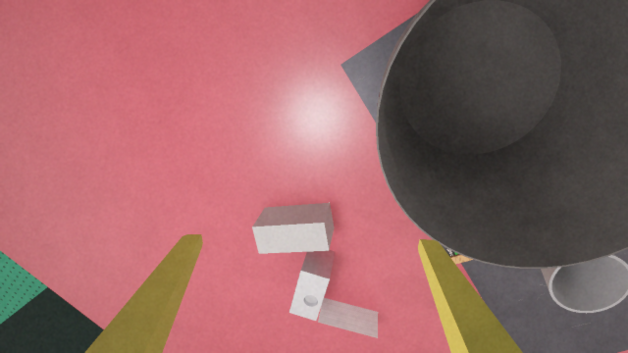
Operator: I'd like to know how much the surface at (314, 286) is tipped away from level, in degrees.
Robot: around 0°
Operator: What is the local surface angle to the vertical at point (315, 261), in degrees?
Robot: around 0°
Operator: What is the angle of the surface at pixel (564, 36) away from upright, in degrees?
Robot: around 16°
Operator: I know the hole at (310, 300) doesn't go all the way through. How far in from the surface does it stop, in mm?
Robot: around 7 millimetres
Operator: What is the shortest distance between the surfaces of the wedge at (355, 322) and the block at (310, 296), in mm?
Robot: around 14 millimetres
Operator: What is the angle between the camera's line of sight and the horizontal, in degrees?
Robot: around 65°
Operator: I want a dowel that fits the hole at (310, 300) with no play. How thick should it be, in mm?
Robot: around 20 millimetres
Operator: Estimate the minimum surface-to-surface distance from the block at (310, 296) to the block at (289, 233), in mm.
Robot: around 24 millimetres
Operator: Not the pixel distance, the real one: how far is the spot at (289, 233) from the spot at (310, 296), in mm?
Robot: around 103 millimetres
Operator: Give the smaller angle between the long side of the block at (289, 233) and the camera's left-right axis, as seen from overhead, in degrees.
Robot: around 9°
